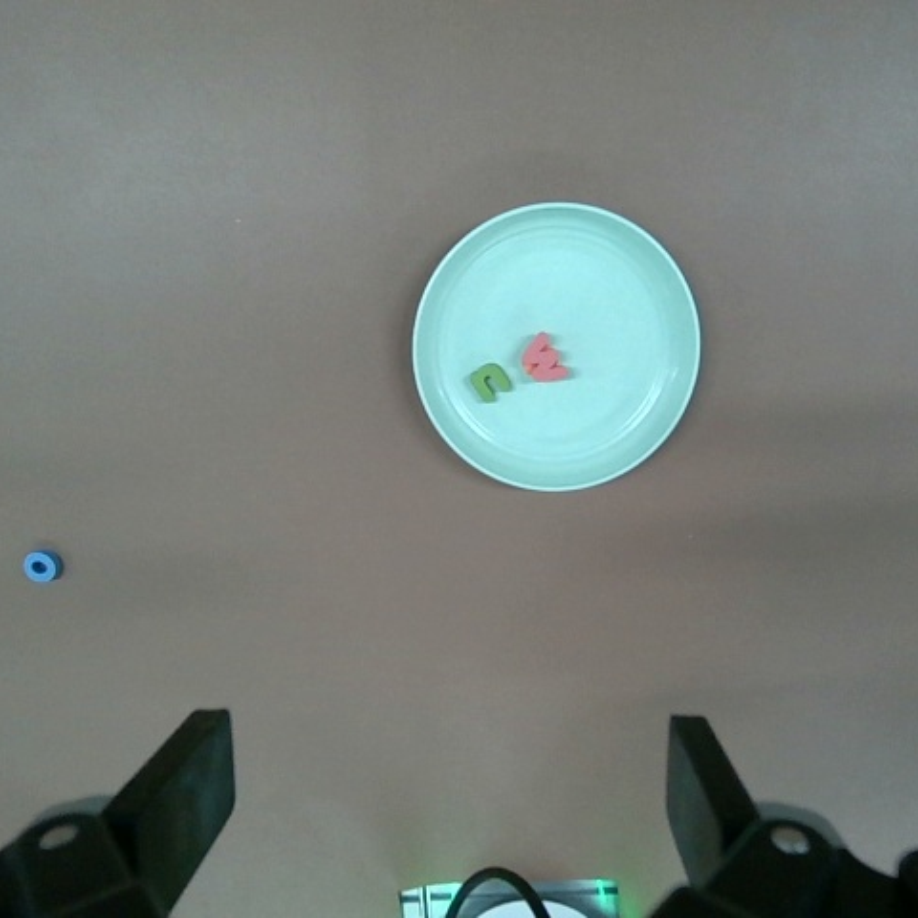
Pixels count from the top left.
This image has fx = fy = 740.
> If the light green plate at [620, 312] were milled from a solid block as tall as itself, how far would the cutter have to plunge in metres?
0.020 m.
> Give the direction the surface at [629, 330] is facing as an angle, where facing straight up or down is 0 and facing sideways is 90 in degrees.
3 degrees.
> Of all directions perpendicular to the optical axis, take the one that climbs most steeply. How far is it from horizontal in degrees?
15 degrees.
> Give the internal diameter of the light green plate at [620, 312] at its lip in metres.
0.188 m.
